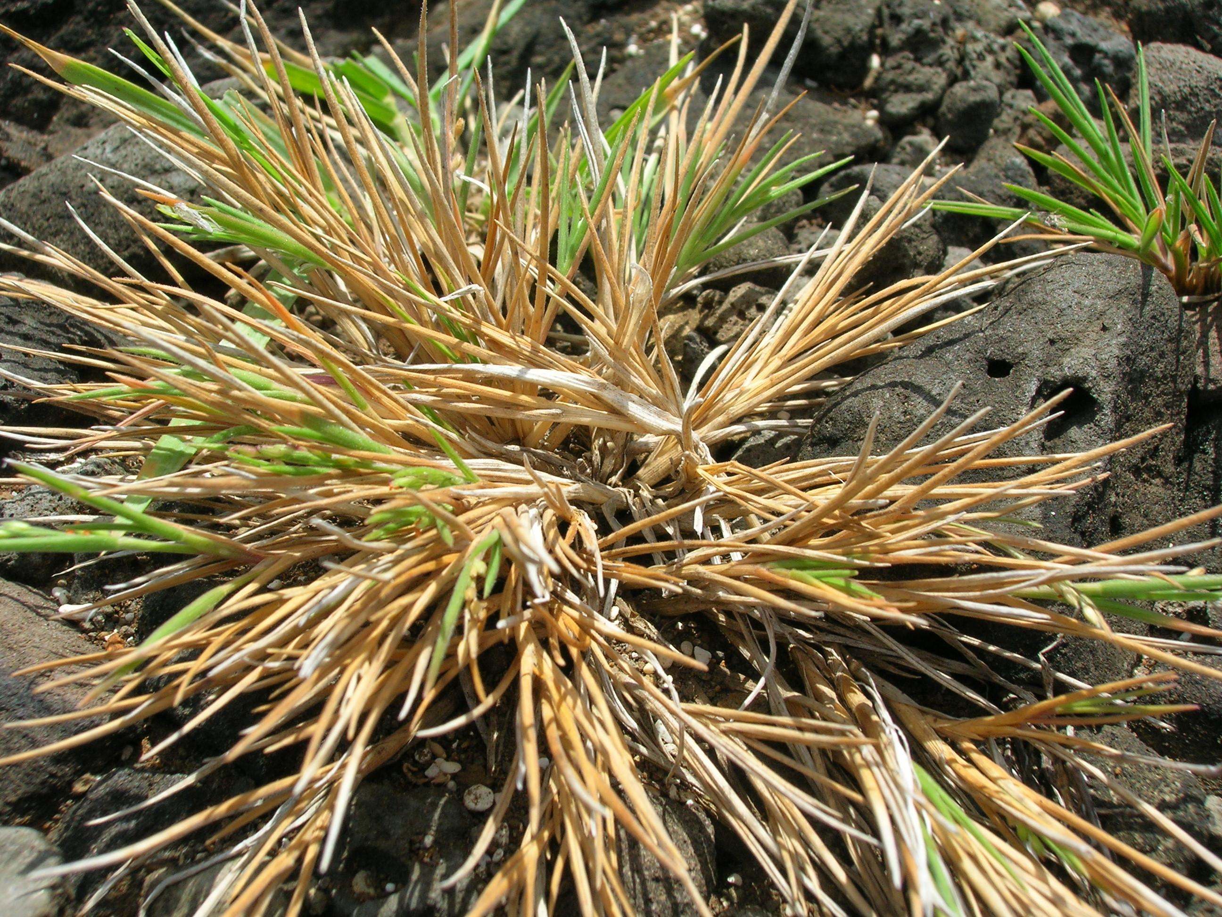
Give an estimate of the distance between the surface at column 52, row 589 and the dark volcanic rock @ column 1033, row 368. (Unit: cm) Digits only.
25.9
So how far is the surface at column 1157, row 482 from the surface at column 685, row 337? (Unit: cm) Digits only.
13.7
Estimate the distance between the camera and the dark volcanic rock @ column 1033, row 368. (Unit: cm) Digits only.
26.3
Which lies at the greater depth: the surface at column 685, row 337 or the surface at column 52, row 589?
surface at column 685, row 337
